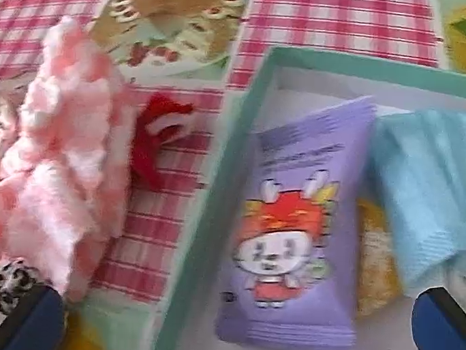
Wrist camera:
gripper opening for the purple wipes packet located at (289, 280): 46 millimetres
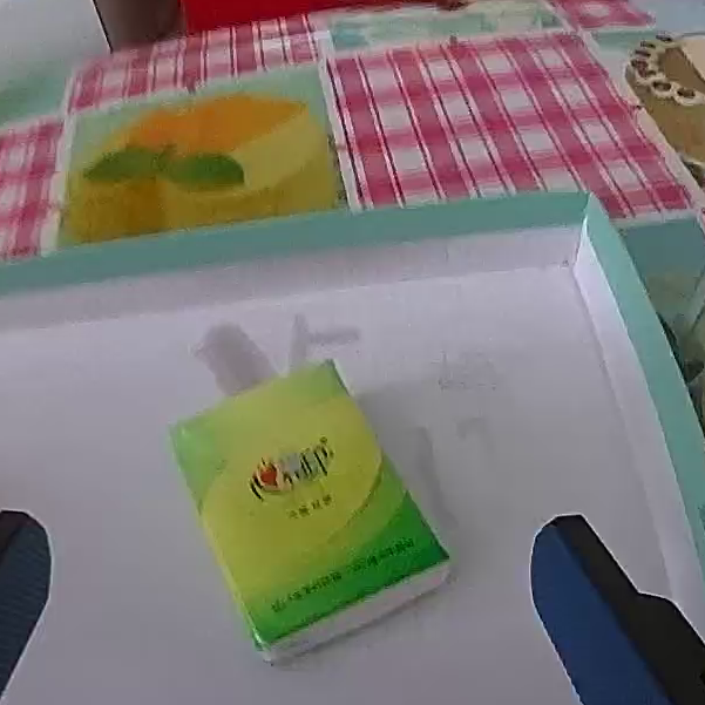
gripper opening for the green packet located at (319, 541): 45 millimetres
